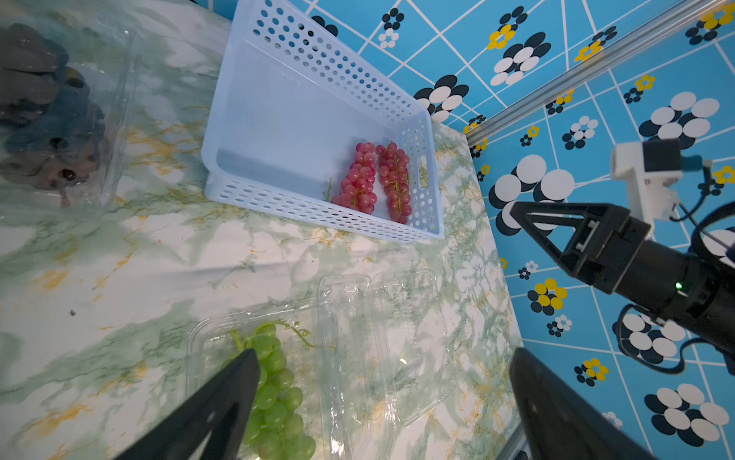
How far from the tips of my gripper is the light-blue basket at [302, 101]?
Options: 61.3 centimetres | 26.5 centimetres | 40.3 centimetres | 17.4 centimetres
40.3 centimetres
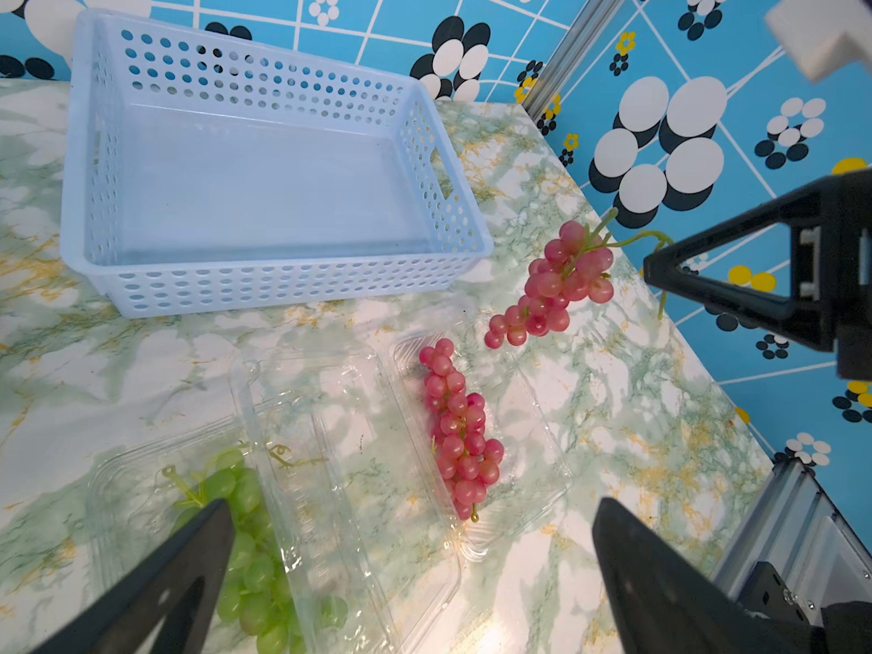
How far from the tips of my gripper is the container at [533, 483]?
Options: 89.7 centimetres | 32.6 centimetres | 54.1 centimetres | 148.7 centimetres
32.6 centimetres
